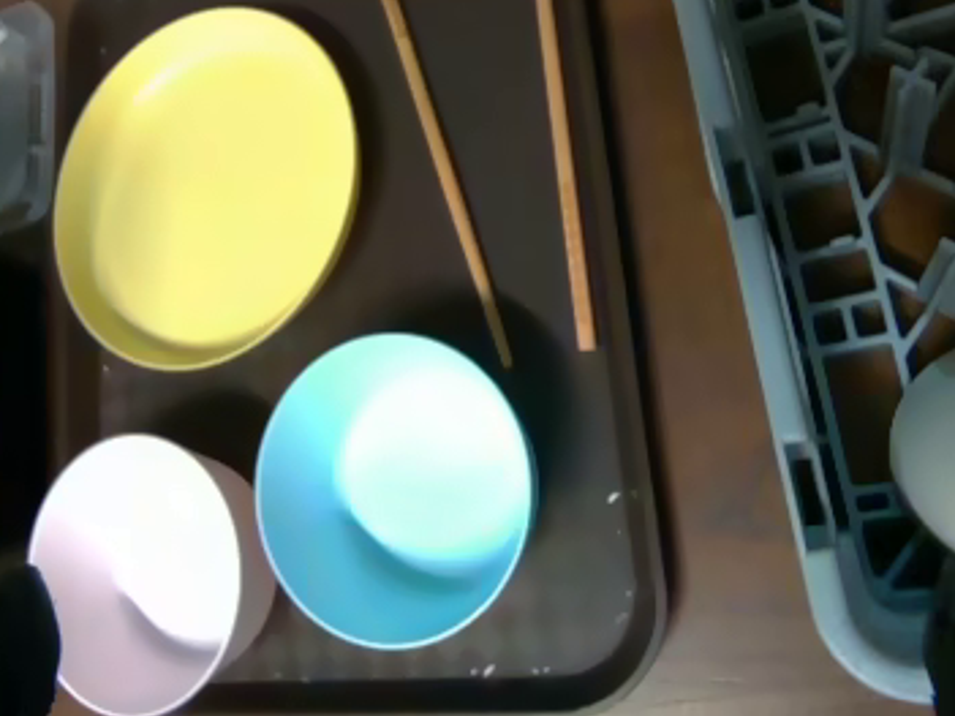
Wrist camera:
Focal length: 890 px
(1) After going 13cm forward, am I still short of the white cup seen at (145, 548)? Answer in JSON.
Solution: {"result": true}
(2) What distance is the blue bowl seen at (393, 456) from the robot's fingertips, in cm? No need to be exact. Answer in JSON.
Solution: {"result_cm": 29}
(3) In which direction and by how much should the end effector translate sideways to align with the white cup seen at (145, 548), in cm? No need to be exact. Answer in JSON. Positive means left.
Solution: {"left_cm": 16}
